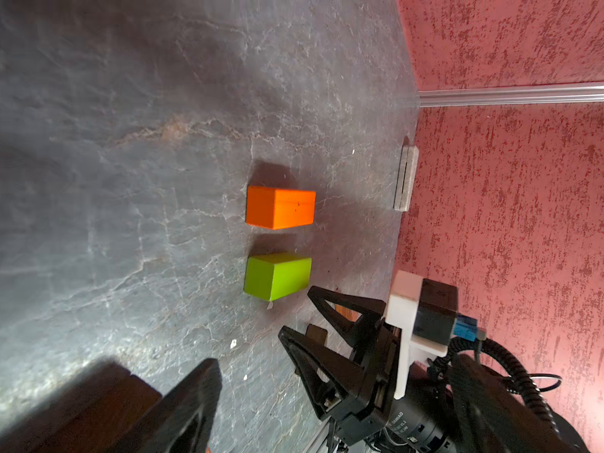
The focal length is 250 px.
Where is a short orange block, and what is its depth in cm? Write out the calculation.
Pixel: (279, 208)
Edge pixels: (278, 229), (282, 189)
Size in pixels = √((282 − 278)² + (229 − 189)²) = 40 px
Physical size ≈ 3.0 cm
Depth = focal length × physical size / size in pixels = 250 × 3.0 / 40 = 18.8 cm
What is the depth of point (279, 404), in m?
0.301
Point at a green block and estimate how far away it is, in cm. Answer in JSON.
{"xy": [277, 272], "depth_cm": 21.0}
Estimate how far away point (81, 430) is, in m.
0.121
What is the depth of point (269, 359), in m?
0.269
